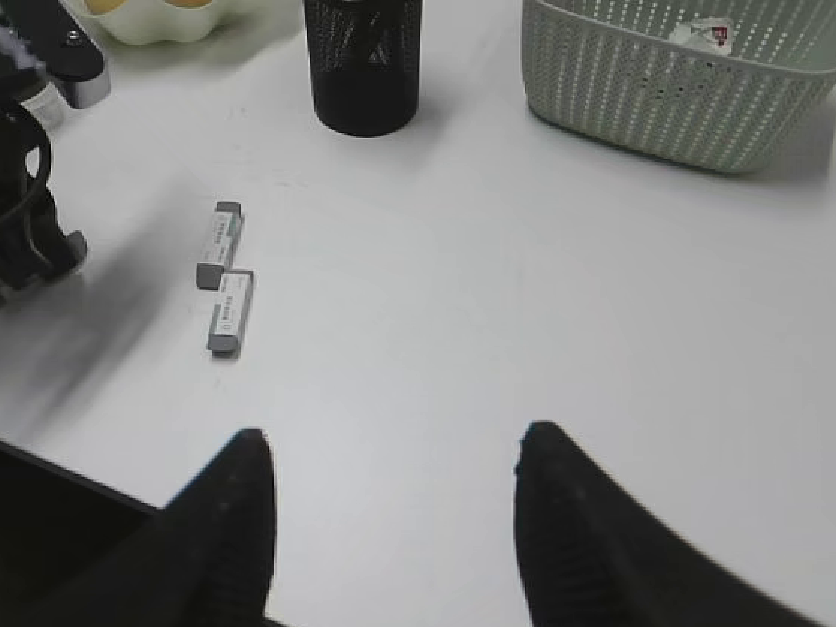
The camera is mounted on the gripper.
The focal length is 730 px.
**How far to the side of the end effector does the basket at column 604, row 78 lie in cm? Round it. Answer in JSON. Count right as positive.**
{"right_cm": 14}

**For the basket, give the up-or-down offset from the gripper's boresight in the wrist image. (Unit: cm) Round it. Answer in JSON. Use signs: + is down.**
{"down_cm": -3}

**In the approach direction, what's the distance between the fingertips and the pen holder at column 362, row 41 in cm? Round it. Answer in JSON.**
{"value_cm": 39}

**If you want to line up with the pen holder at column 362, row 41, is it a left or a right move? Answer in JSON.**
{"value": "left"}

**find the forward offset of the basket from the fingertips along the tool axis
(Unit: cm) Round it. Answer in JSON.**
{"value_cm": 38}

